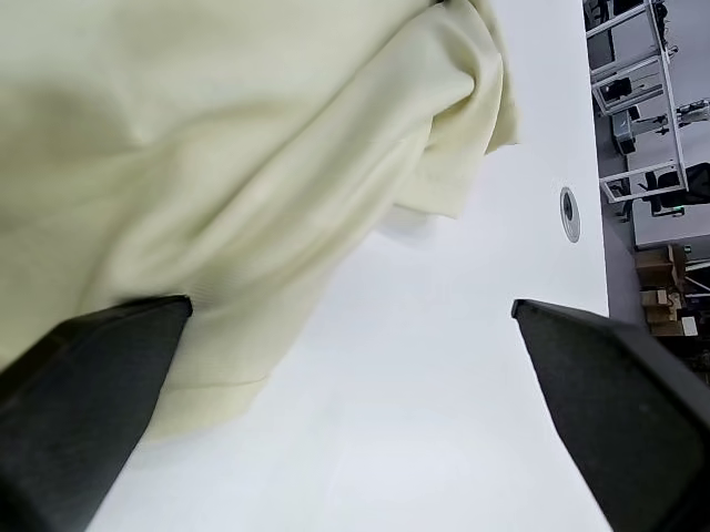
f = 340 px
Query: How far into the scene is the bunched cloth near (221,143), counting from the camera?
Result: 97 mm
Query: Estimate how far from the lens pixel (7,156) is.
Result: 68 mm
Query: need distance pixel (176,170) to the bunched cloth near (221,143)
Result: 16 mm
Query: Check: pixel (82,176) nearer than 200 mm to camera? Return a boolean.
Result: true
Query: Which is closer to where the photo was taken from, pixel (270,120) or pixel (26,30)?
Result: pixel (26,30)
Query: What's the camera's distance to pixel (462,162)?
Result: 184 mm
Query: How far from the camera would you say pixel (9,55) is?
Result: 67 mm
